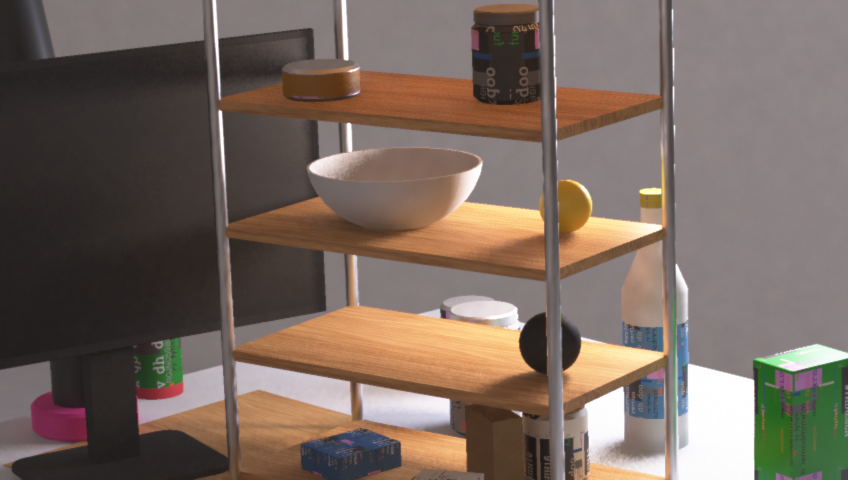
**Camera distance of the ball at (x=571, y=206)? [centimetres]**
257 centimeters

**How far off is the bottle at (x=649, y=338) from whoever took this picture? [centimetres]**
278 centimeters

**Tell me how far it is between the spot at (x=35, y=430) and the bottle at (x=649, y=338). [centimetres]**
76 centimeters

**Let me know the depth of the box at (x=351, y=455). [centimetres]**
270 centimeters

**distance camera the spot at (x=809, y=425)
[centimetres]**
257 centimeters

